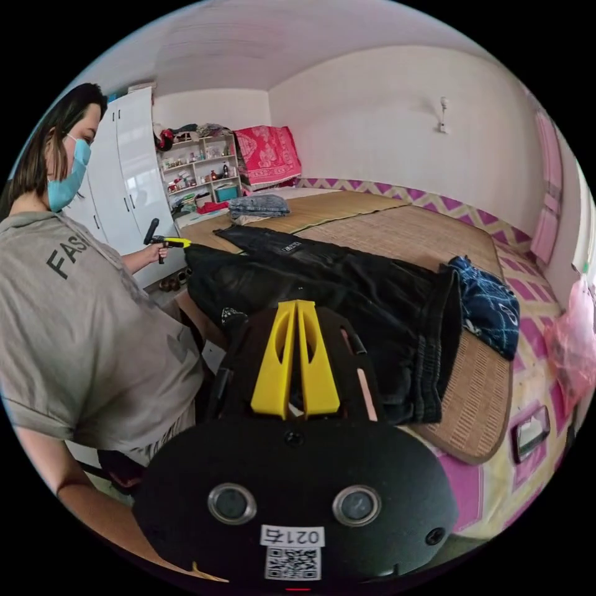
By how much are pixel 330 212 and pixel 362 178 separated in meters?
1.399

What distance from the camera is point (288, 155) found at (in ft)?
7.867

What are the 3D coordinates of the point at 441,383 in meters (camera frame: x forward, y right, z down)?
(0.256, 0.270, 0.150)

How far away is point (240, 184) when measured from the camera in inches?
100.55

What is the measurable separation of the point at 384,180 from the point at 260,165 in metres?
1.923

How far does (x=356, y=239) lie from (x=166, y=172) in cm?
305.9

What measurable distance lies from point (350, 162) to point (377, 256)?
223.9 centimetres

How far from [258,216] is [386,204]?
1.233m

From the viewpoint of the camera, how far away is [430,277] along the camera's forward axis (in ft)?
1.560

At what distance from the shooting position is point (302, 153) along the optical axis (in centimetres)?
237.5

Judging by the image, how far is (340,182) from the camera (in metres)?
2.215

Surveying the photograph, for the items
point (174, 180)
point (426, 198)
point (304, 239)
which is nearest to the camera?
point (304, 239)

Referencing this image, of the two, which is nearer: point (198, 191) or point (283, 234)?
point (283, 234)

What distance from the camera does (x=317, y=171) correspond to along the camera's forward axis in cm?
238.5

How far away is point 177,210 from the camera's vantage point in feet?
7.027

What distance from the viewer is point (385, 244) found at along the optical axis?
75.0 centimetres

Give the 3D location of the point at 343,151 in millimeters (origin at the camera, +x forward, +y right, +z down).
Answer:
(1879, 593, -2141)

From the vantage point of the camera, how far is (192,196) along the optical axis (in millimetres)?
2304

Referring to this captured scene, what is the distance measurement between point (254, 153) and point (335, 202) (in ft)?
6.389

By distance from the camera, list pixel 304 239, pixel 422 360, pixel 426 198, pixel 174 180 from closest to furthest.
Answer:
pixel 422 360, pixel 304 239, pixel 426 198, pixel 174 180

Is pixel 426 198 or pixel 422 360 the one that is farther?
pixel 426 198

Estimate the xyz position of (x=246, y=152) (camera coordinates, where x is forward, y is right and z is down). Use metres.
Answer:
(2.115, -0.869, -2.416)

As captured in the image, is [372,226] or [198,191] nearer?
[372,226]
